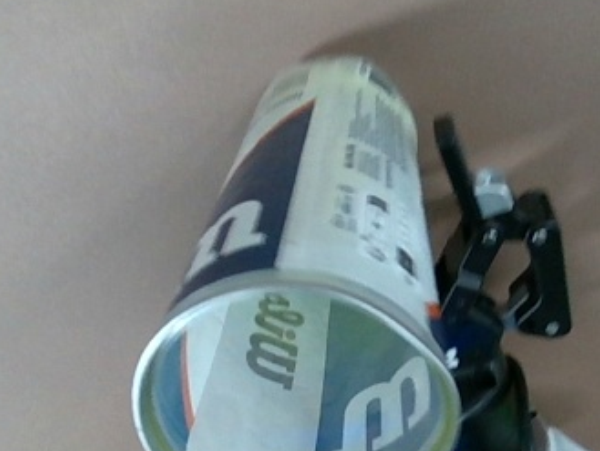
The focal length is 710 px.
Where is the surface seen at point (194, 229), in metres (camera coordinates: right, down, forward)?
(-0.056, 0.003, 0.388)

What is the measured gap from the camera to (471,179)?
0.238 meters

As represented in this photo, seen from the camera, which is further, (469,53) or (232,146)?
(232,146)

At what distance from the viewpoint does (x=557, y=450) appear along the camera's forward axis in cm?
29.3

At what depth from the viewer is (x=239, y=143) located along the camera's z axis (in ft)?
1.181

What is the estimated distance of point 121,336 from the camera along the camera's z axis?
0.434m

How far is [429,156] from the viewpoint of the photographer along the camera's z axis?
0.343 metres

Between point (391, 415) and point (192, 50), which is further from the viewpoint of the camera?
point (192, 50)

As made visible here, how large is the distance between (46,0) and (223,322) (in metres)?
0.221

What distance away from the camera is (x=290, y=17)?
1.077 feet

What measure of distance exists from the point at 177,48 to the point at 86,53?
0.148 feet

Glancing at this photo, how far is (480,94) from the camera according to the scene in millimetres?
327

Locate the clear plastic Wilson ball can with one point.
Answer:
(307, 338)

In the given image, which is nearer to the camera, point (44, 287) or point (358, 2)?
point (358, 2)

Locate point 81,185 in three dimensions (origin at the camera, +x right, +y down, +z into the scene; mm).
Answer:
(-115, -20, 390)

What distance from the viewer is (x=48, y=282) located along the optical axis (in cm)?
42.4

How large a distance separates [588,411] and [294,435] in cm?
27.4

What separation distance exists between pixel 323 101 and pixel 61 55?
153 mm
